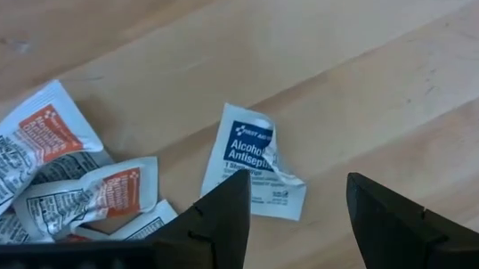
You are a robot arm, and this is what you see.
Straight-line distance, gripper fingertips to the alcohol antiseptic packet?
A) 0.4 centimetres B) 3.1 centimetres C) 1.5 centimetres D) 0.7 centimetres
B

